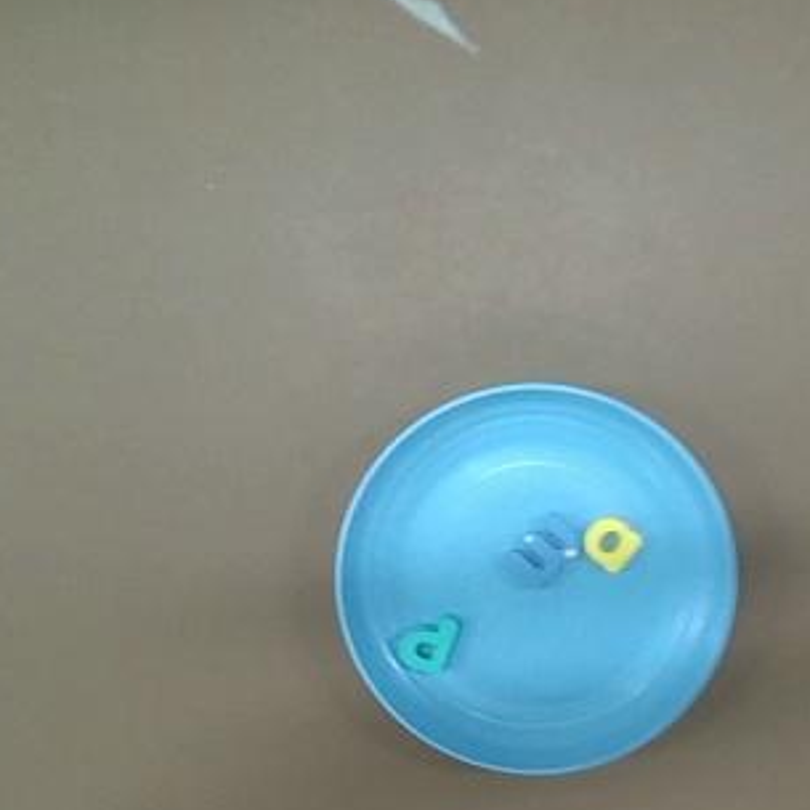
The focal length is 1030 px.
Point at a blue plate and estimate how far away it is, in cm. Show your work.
Location: (527, 649)
Endpoints: (335, 580), (736, 580)
Span in pixels = 736 - 335 = 401 px
Actual span ≈ 19.9 cm
Distance = focal length · actual span / span in pixels = 1030 · 19.9 / 401 = 51.1 cm
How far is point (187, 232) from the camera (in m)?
0.511
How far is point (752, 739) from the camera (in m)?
0.547
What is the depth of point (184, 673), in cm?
54.3
